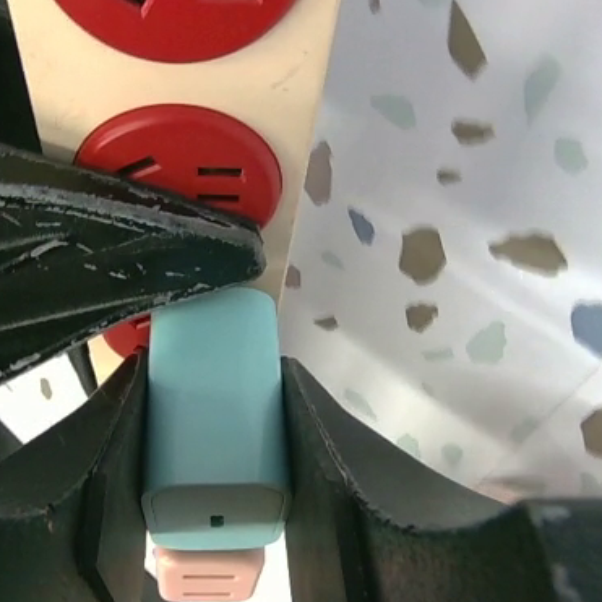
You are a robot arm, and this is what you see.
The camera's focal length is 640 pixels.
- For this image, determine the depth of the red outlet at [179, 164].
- 4.2 in
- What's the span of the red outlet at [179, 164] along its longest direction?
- 1.2 in
